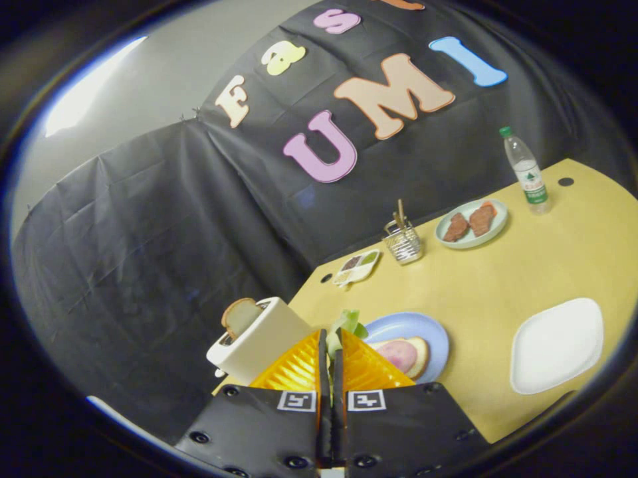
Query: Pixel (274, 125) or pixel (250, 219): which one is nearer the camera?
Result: pixel (274, 125)
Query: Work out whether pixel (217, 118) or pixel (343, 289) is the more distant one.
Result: pixel (217, 118)
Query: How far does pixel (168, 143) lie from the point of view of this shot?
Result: 94.6 cm
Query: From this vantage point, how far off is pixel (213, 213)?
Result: 100.8 cm
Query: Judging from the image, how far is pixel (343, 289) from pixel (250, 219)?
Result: 70.1 cm
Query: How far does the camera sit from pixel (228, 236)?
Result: 102.3 cm
